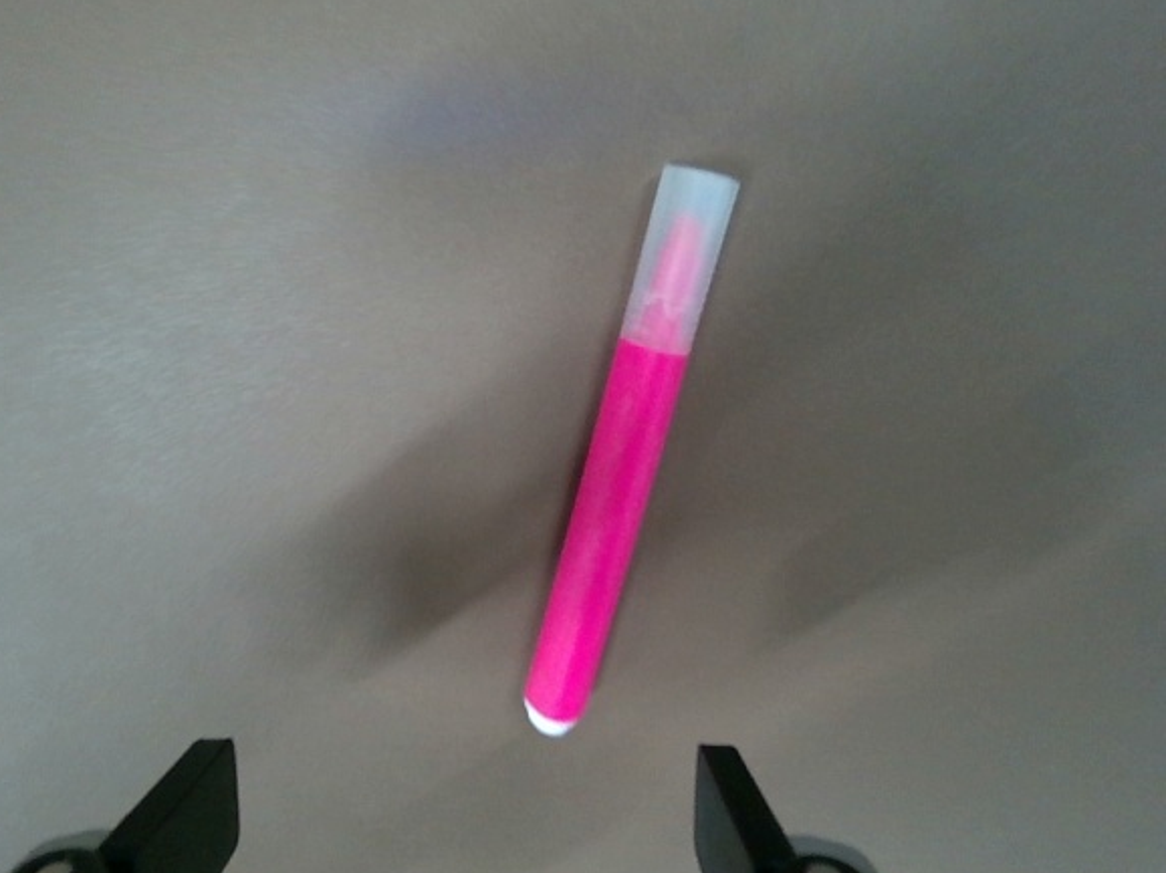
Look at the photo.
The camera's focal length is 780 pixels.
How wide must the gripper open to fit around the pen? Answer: 1.6 centimetres
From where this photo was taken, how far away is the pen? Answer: 17.6 centimetres
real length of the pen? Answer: 13.4 centimetres
